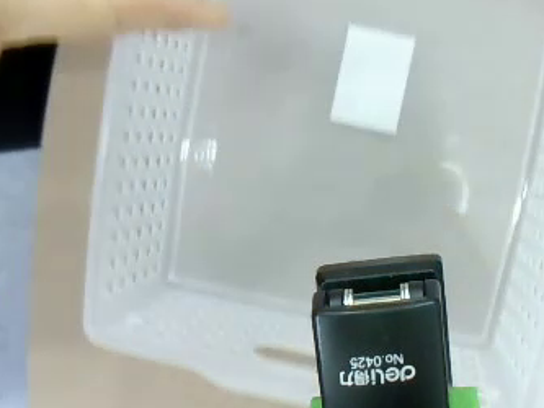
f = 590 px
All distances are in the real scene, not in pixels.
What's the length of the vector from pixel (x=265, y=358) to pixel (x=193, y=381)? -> 9.4 cm
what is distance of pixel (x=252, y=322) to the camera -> 30.6 cm
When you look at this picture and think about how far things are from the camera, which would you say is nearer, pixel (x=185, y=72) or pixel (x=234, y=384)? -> pixel (x=234, y=384)
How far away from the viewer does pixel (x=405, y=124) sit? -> 30.3 cm
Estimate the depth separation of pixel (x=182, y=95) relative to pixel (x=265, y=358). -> 4.2 cm
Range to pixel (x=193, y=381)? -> 34.6 cm
